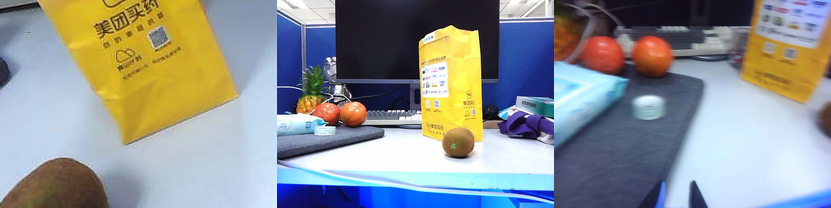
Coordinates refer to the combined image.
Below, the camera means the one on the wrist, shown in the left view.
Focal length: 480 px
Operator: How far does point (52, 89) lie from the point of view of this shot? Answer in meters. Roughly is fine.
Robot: 0.48 meters
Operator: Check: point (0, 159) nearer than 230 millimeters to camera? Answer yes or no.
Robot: no
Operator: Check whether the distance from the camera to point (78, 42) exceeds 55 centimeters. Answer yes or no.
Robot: no
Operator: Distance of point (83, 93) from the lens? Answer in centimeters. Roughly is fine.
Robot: 45 centimeters
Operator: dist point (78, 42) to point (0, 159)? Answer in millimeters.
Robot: 154 millimeters
